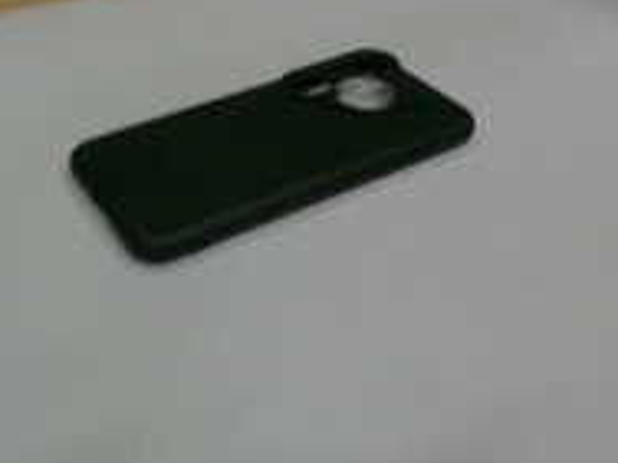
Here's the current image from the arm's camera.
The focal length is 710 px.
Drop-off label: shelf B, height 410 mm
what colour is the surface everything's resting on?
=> It's a pale grey or off-white.
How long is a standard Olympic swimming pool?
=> 50 metres
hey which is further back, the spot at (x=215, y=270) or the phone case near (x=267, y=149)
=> the phone case near (x=267, y=149)
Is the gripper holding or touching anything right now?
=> No gripper is visible in the frame, and nothing is seen being held or touched.
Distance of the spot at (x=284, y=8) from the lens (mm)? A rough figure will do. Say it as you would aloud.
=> four hundred eight millimetres
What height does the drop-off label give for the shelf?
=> The label gives a height of 410 mm.
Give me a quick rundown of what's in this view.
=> A dark phone case lies back side up on a plain, pale surface, with its camera cutout toward the upper right. The image is a bit blurry, and there's a small tan patch at the top left corner. Nothing else is on the surface.
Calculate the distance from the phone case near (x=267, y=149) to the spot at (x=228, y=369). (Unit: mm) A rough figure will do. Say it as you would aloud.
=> one hundred four millimetres
